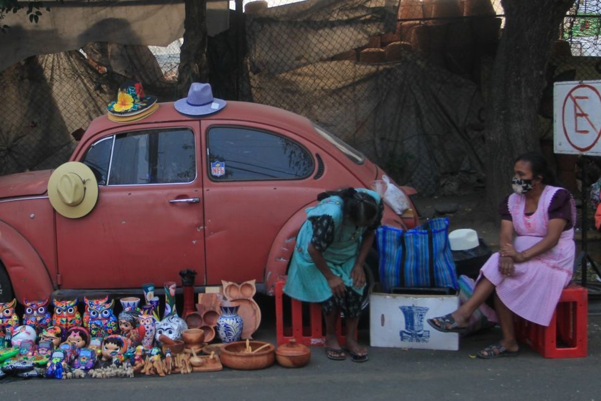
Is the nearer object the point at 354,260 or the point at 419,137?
the point at 354,260

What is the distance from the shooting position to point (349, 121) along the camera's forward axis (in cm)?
1029

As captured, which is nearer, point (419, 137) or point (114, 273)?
point (114, 273)

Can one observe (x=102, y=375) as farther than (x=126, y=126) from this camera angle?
No

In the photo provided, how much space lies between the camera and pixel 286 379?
16.5 feet

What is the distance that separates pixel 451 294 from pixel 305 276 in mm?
1124

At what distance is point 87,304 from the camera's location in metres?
5.54

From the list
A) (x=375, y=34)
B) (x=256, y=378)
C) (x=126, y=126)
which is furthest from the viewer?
(x=375, y=34)

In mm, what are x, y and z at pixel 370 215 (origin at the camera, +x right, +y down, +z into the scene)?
(487, 103, 5059)

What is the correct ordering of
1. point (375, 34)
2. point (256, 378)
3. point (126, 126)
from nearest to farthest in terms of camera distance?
point (256, 378), point (126, 126), point (375, 34)

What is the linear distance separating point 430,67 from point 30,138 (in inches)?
224

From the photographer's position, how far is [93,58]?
991cm

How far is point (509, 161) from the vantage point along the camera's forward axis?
8164 millimetres

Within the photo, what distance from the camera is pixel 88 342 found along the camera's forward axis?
5.46 metres

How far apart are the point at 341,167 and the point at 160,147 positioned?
4.93 feet

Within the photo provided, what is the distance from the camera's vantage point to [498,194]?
27.5 feet

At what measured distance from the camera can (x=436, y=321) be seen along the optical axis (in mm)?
5246

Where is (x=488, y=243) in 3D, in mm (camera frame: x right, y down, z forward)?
(2098, 479, 8125)

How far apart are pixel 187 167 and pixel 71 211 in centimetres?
98

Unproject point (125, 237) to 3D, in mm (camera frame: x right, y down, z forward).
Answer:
(-1404, 295, 5824)

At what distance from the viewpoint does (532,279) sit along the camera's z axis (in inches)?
206

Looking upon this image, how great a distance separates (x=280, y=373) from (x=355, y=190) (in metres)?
1.42

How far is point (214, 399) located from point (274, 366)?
2.37ft
